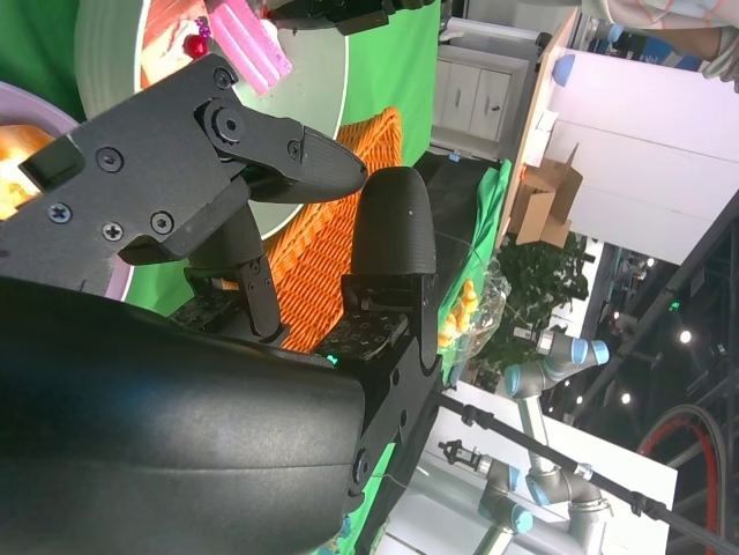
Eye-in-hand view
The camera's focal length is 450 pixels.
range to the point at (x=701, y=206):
7.7 feet
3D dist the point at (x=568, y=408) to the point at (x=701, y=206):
12.9 feet
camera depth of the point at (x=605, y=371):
18.0 feet
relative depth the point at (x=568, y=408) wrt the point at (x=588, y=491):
13.2 feet
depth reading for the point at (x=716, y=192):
7.4 feet
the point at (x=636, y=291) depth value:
16.5 feet
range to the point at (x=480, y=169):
4.5 feet
